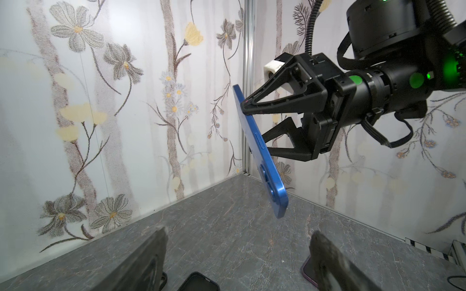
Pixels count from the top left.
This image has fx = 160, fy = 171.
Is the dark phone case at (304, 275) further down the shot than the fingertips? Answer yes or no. Yes.
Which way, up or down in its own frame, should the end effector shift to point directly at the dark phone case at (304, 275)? Down.
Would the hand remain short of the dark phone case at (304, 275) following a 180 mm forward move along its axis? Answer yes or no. No.
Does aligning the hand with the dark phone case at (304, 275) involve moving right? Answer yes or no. Yes.
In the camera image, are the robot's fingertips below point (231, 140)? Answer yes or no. Yes.
